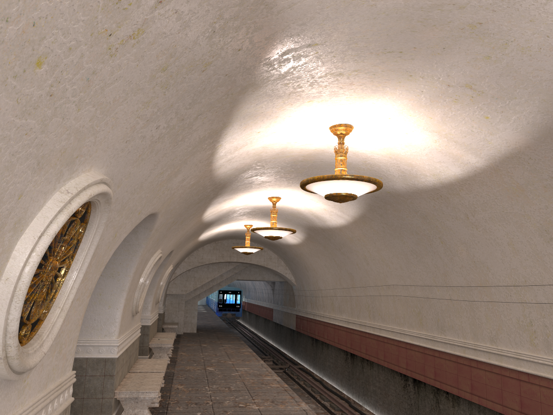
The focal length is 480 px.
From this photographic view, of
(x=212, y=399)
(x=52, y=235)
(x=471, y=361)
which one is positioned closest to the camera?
(x=52, y=235)

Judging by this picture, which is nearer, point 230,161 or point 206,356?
point 230,161

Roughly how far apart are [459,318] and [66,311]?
6.86 meters

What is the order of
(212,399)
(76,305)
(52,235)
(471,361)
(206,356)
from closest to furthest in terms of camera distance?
(52,235)
(76,305)
(471,361)
(212,399)
(206,356)

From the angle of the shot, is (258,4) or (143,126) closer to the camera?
(258,4)

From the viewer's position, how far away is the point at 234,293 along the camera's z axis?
39959 mm

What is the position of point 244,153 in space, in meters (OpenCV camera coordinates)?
(-0.41, -0.71, 6.26)

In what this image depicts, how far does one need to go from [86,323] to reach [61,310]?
157 inches

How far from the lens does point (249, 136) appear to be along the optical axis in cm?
551

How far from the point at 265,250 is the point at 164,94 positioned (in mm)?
17413

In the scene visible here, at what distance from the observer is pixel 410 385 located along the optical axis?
399 inches

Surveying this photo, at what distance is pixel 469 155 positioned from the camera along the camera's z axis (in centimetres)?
575

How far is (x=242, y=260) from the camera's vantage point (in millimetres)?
19858

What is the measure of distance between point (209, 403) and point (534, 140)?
6598 millimetres

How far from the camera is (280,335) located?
24.6 m

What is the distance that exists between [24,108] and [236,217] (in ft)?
38.3

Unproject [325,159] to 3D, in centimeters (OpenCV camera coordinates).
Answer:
(76, -74, 745)

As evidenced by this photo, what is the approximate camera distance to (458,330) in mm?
8236

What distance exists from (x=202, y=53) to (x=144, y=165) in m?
1.23

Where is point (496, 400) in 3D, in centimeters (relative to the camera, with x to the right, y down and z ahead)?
(329, 289, 718)

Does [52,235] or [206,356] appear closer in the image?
[52,235]

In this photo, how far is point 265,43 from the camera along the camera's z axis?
10.6ft

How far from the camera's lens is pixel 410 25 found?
3637 millimetres
